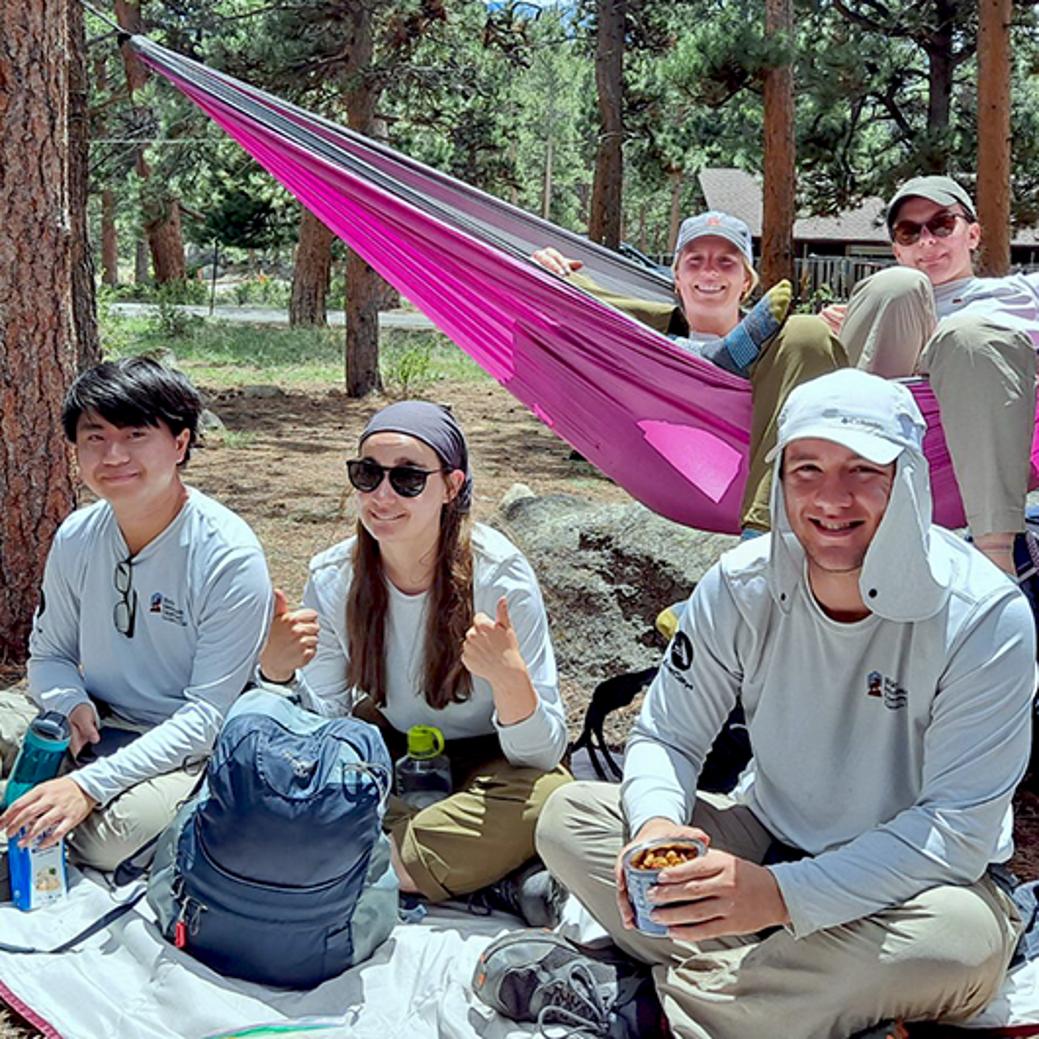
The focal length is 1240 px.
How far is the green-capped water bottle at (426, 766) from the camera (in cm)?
204.7
